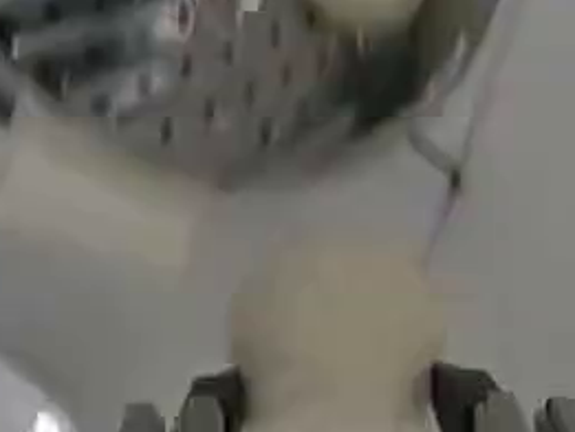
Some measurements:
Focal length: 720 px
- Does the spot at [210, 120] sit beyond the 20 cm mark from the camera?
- yes
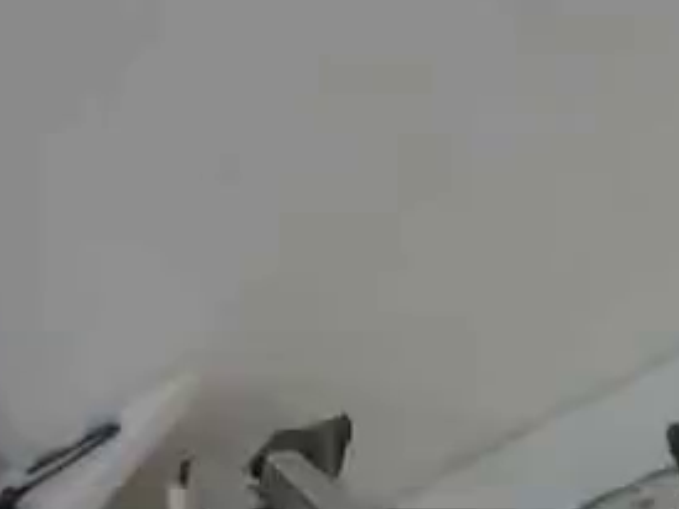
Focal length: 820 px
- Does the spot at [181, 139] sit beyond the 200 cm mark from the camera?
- no
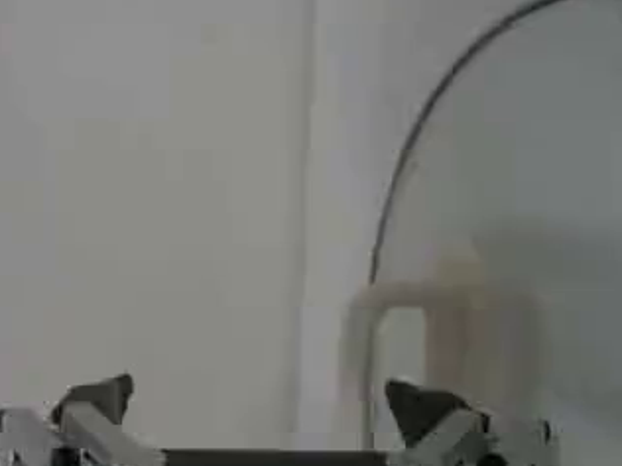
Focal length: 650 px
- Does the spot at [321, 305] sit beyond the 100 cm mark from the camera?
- no
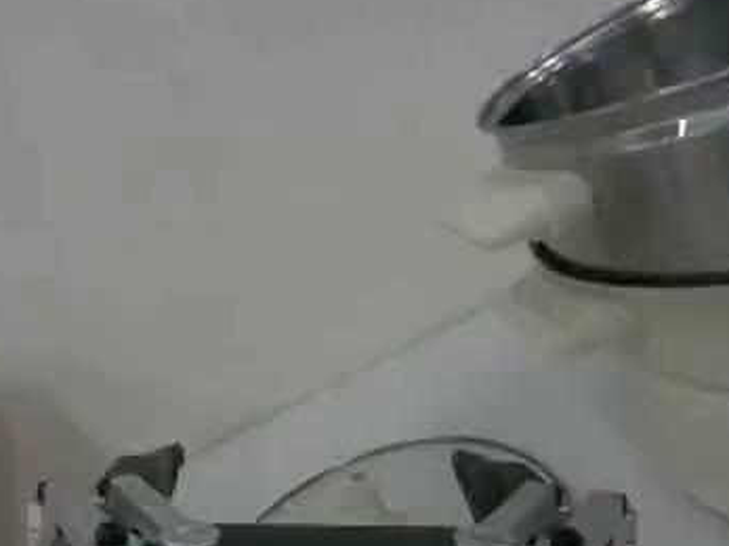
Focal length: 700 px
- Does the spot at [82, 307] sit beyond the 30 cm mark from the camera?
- yes
